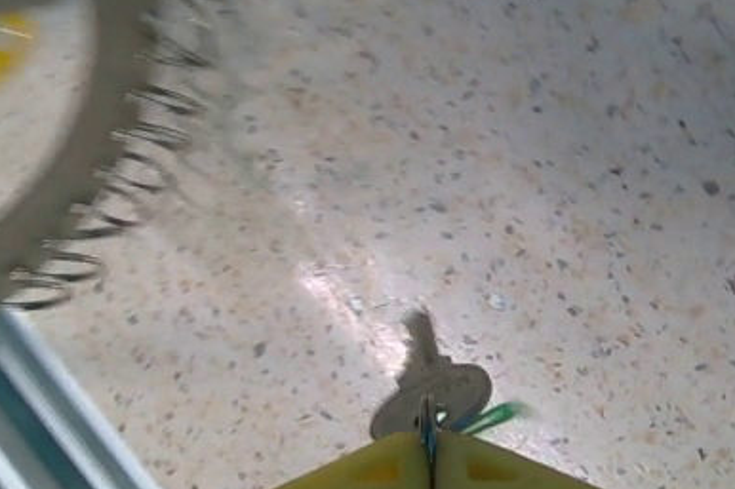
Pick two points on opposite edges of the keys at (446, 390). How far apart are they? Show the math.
Actual size ≈ 2.6 cm
Endpoints: (400, 374), (487, 404)
Size in the image = √((487 - 400)² + (404 - 374)²) = 92 px
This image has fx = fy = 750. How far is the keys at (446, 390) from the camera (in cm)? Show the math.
Distance = focal length · actual size / size in the image = 750 · 2.6 / 92 = 21.2 cm
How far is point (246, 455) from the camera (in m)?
0.23
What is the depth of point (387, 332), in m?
0.21
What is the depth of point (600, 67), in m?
0.19
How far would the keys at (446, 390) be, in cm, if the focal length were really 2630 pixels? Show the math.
Distance = focal length · actual size / size in the image = 2630 · 2.6 / 92 = 74.3 cm
